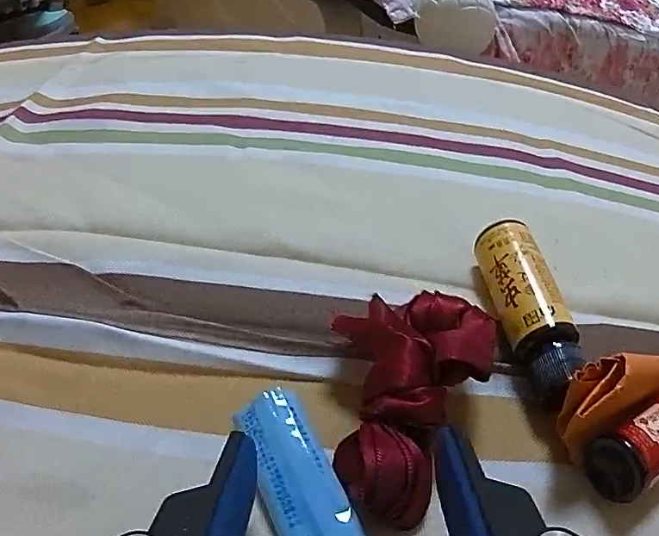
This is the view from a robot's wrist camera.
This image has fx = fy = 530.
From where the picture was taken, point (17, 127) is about 26 cm away.
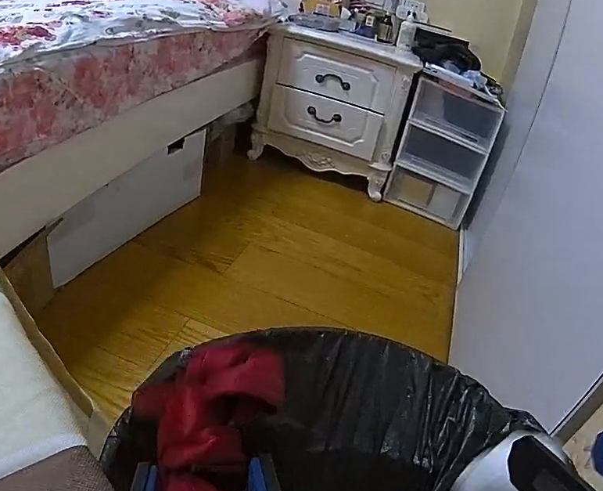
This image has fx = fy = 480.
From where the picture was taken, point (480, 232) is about 153 cm away.
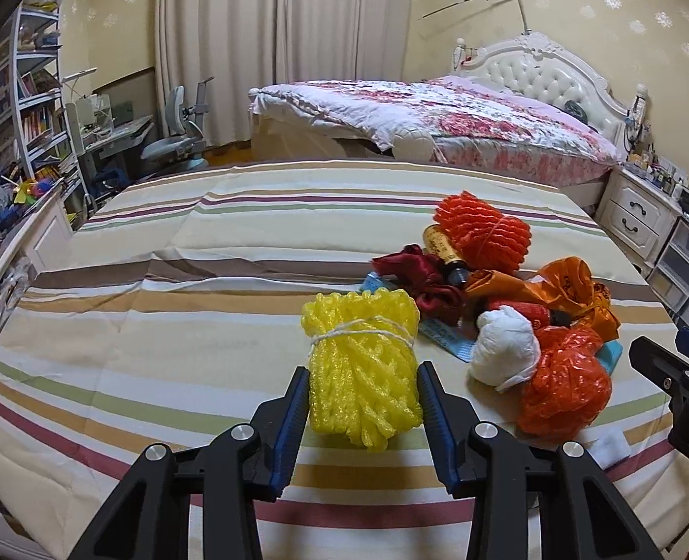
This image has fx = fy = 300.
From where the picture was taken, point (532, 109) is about 148 cm away.
